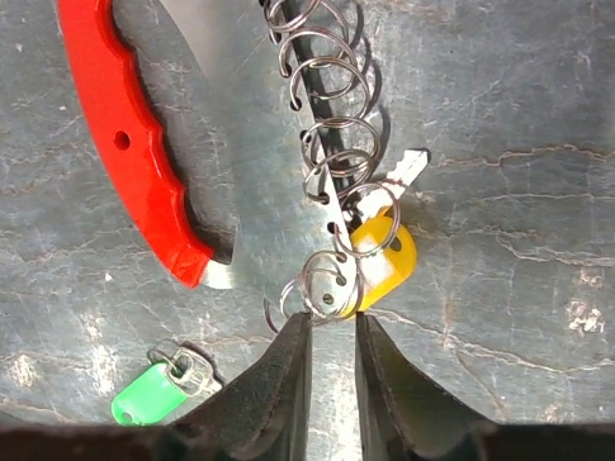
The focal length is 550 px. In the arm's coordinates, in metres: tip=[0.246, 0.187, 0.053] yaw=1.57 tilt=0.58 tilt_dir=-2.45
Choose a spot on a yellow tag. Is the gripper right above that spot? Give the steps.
Yellow tag: pixel (384, 267)
Where the gripper would land: (370, 278)
Error right in the image: about 0.004 m
Error up in the image: about 0.005 m
Image right, in the arm's axes = (cos(yaw), sin(yaw)) = (cos(1.57), sin(1.57)) = (0.001, 1.000)
Image up, in the arm's axes = (-sin(yaw), cos(yaw)) = (-1.000, 0.001)
Move = error right * image right + error up * image up = 0.004 * (0.001, 1.000) + 0.005 * (-1.000, 0.001) = (-0.005, 0.004) m
Goal = tip + move = (0.246, 0.187) + (-0.005, 0.004) = (0.241, 0.191) m
Length of the move = sqrt((-0.005)^2 + 0.004^2) = 0.006 m
Lined up (within 0.02 m)? 0.006 < 0.02, so yes
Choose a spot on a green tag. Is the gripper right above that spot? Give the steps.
Green tag: pixel (154, 397)
Where the gripper would land: (370, 278)
Error right in the image: about -0.107 m
Error up in the image: about -0.085 m
Image right, in the arm's axes = (cos(yaw), sin(yaw)) = (cos(1.57), sin(1.57)) = (0.001, 1.000)
Image up, in the arm's axes = (-sin(yaw), cos(yaw)) = (-1.000, 0.001)
Move = error right * image right + error up * image up = -0.107 * (0.001, 1.000) + (-0.085) * (-1.000, 0.001) = (0.085, -0.107) m
Goal = tip + move = (0.246, 0.187) + (0.085, -0.107) = (0.331, 0.080) m
Length of the move = sqrt(0.085^2 + (-0.107)^2) = 0.137 m
Lined up (within 0.02 m)? 0.137 >= 0.02, so no
